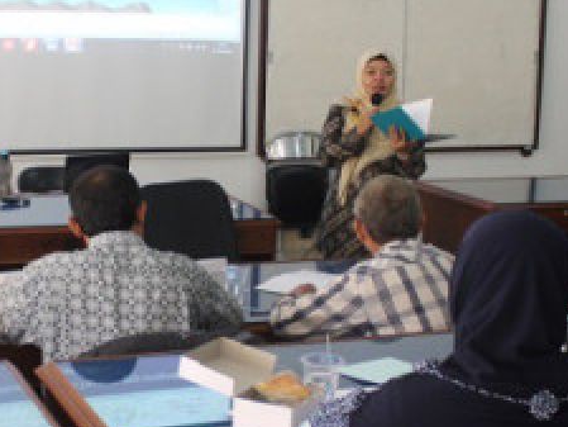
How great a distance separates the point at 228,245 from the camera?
189 inches

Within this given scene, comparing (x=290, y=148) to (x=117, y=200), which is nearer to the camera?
(x=117, y=200)

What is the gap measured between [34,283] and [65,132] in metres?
4.05

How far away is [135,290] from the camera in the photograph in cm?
300

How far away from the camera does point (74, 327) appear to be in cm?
301

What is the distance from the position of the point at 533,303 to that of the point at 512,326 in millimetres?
44

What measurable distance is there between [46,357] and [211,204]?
6.00 ft

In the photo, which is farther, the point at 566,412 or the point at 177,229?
the point at 177,229

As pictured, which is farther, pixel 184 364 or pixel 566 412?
pixel 184 364

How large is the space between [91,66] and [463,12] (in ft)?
7.89

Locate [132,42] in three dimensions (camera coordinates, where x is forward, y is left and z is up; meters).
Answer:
(7.08, 0.87, 0.98)

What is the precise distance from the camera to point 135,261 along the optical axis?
3.02 m

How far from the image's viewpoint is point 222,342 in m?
2.59

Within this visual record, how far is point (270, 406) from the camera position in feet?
7.23

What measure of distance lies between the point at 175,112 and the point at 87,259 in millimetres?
4299

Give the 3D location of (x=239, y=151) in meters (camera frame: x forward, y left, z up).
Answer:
(7.43, 0.27, 0.37)

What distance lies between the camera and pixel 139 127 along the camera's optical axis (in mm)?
7187

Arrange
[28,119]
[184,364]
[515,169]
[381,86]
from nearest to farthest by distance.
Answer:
[184,364]
[381,86]
[28,119]
[515,169]

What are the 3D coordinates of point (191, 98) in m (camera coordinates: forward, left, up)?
(7.27, 0.54, 0.67)

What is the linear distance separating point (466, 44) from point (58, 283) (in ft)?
17.6

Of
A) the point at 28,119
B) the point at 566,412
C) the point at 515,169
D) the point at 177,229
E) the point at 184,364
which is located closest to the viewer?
the point at 566,412

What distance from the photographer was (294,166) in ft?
22.6

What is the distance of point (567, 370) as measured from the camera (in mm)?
1825
